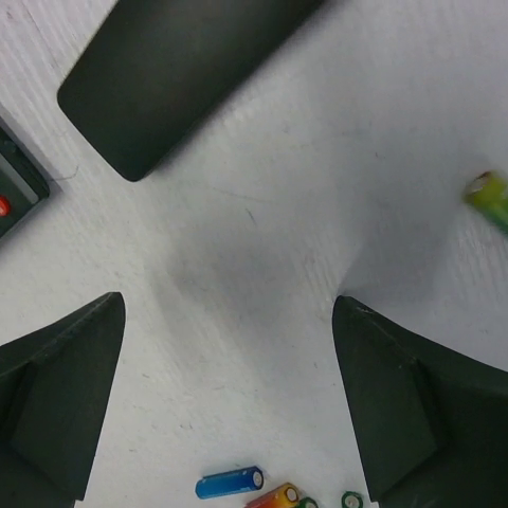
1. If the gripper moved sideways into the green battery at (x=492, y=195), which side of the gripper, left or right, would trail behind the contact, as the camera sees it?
left
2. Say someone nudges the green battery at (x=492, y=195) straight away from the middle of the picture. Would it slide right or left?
right
